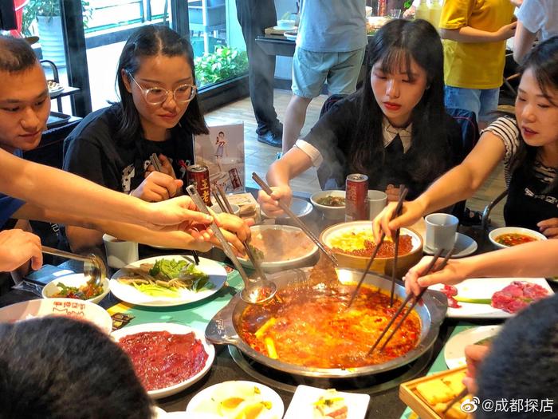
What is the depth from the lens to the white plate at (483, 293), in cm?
167.9
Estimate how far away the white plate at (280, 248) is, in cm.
183.8
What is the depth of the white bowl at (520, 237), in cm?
208.0
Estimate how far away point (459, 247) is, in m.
1.99
